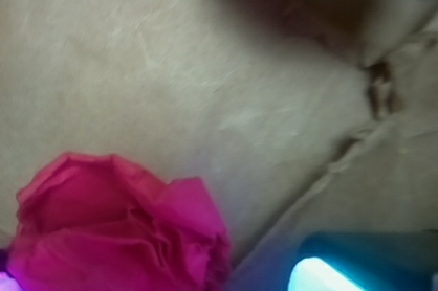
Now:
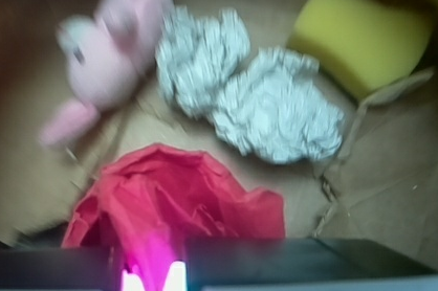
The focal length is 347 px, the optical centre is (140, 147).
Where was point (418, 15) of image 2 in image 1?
out of view
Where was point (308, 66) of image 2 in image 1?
out of view
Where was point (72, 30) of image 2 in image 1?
out of view
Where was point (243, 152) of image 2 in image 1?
out of view
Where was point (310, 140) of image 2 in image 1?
out of view
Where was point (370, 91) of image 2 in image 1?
out of view
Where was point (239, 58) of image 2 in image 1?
out of view
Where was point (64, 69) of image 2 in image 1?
out of view
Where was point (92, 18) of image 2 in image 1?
out of view
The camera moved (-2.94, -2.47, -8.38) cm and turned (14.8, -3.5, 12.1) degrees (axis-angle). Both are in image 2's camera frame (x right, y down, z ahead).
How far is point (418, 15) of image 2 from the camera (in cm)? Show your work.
Match in image 1: out of view, so can't triangulate
Depth ≈ 13.9 cm
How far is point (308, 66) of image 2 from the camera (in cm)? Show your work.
Match in image 1: out of view, so can't triangulate
Depth ≈ 14.5 cm
